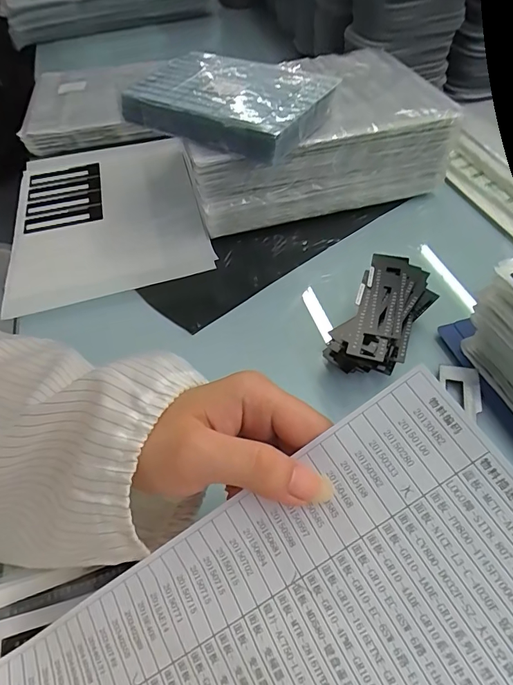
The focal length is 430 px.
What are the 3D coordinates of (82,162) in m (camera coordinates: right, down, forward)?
(-0.225, -0.233, 0.552)

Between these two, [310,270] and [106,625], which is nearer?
[106,625]

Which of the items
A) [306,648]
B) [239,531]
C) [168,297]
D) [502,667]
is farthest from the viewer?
[168,297]

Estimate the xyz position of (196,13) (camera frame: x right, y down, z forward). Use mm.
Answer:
(-125, -679, 881)

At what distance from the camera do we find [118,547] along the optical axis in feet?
0.638

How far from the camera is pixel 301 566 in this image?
180mm

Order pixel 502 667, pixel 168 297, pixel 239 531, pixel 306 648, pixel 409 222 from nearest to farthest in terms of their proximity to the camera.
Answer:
pixel 502 667, pixel 306 648, pixel 239 531, pixel 168 297, pixel 409 222

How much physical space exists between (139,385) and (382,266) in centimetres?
22.7

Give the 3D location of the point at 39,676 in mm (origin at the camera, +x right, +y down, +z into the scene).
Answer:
(-103, 158, 202)

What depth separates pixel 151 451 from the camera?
185 mm

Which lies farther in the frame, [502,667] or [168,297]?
[168,297]

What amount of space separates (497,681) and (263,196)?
391mm

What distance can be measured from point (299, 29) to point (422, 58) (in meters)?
0.312

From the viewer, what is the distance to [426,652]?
0.156m

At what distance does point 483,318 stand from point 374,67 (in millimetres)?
328

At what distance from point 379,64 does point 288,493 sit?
499 millimetres

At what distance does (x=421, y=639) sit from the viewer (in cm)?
15.8

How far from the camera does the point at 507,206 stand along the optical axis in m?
0.443

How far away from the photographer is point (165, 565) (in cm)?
19.6

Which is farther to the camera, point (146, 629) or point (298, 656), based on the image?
point (146, 629)

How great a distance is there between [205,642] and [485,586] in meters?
0.115

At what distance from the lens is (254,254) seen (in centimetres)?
46.7

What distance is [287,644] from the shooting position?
17.2 cm
